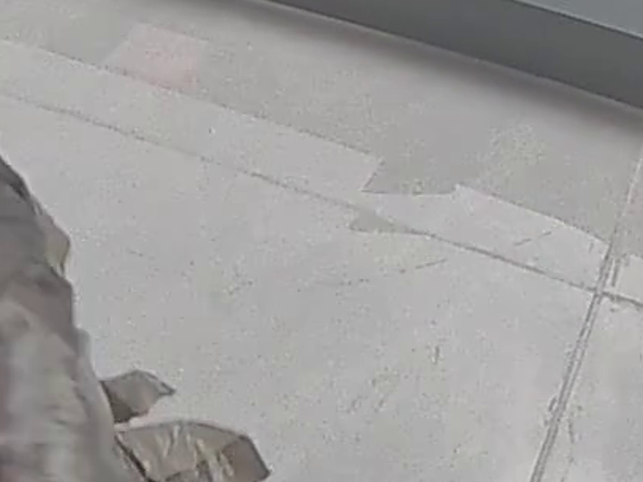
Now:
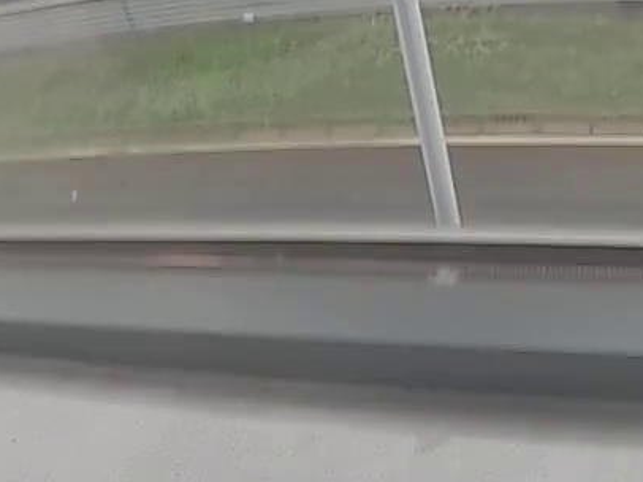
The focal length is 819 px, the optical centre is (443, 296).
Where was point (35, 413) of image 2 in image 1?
out of view
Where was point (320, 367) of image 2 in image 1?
out of view
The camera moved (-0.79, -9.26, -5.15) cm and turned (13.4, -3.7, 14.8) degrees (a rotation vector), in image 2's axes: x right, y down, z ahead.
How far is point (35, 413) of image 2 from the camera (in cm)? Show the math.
In image 1: out of view, so can't triangulate
Depth ≈ 56.6 cm
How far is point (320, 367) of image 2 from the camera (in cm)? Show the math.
In image 1: out of view, so can't triangulate
Depth ≈ 53.0 cm
